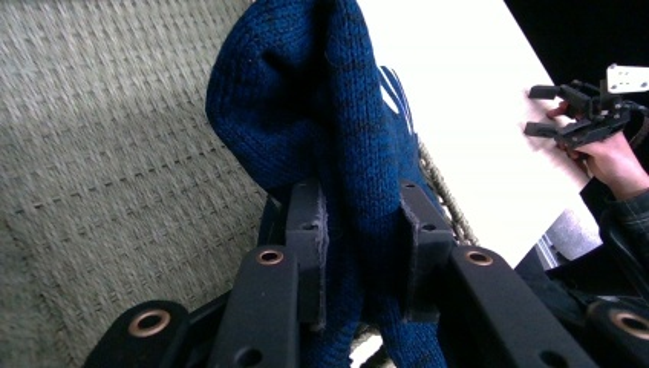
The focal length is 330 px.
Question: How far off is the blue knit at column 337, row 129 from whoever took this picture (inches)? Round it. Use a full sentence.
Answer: The blue knit at column 337, row 129 is at a depth of 3 inches.

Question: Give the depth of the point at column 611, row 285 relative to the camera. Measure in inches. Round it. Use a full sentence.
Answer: The camera is separated from the point at column 611, row 285 by 24 inches.

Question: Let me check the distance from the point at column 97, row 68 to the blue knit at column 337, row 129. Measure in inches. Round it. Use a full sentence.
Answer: A straight line from the point at column 97, row 68 to the blue knit at column 337, row 129 would be 11 inches long.

